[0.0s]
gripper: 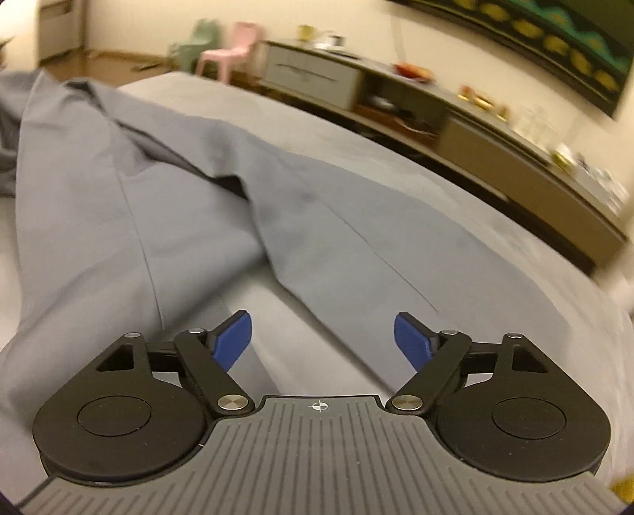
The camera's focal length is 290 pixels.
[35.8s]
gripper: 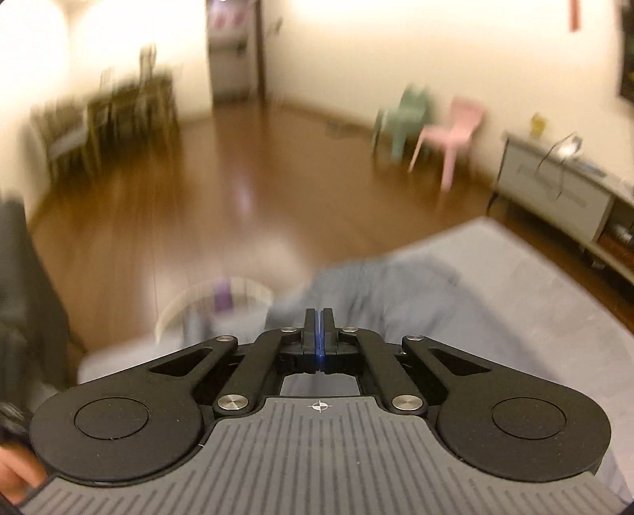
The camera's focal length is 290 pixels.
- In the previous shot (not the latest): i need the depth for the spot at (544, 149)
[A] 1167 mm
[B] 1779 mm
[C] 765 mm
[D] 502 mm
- [A] 1167 mm
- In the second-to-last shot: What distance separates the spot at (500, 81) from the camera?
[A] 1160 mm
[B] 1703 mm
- [A] 1160 mm
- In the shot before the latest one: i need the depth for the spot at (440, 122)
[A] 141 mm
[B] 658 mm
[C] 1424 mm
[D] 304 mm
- [C] 1424 mm
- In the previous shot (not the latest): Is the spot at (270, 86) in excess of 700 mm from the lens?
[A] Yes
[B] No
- [A] Yes
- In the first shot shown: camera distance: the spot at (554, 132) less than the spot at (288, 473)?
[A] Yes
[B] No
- [B] No
